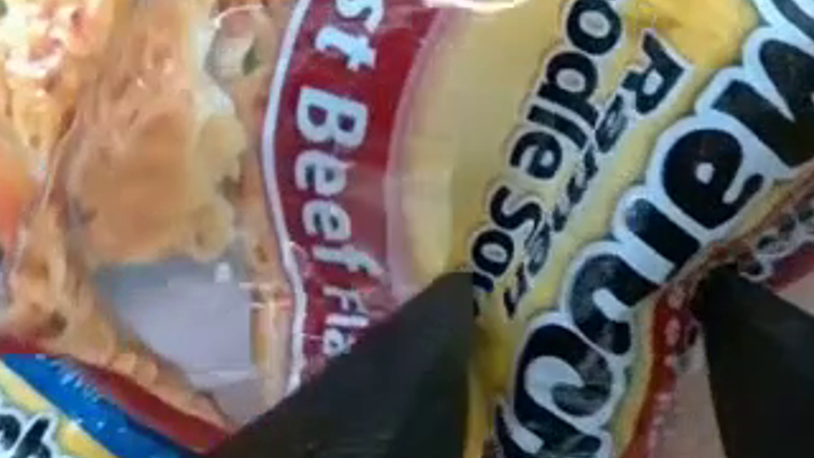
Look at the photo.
Operator: How far is it from the fingertips to the packet located at (738,57), in cm? Return JSON.
Robot: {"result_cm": 4}
